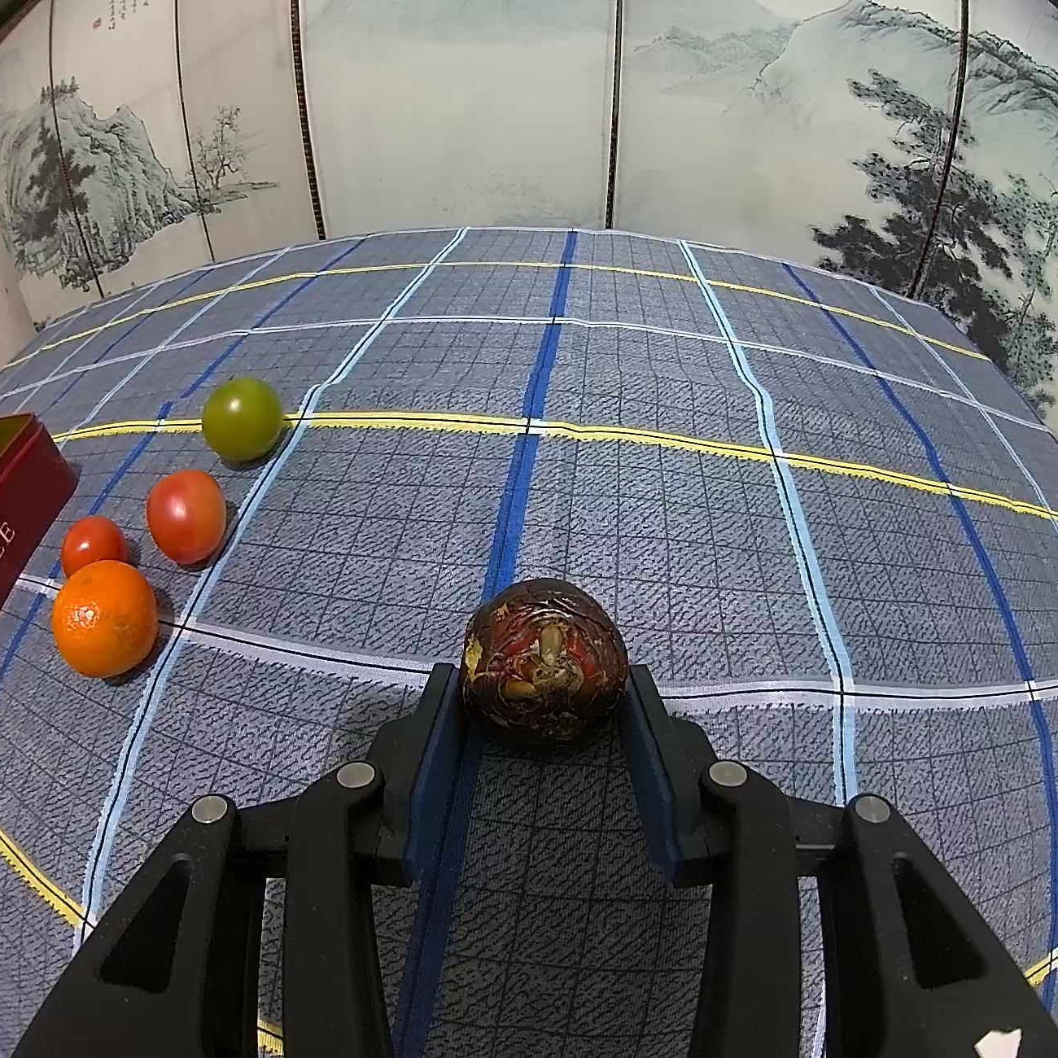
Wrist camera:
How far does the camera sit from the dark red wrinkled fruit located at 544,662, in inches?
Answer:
3.9
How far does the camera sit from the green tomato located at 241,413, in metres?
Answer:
0.169
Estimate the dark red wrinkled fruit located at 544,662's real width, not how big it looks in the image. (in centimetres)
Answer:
3.7
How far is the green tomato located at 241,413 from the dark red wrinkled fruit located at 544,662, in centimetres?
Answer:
15.8
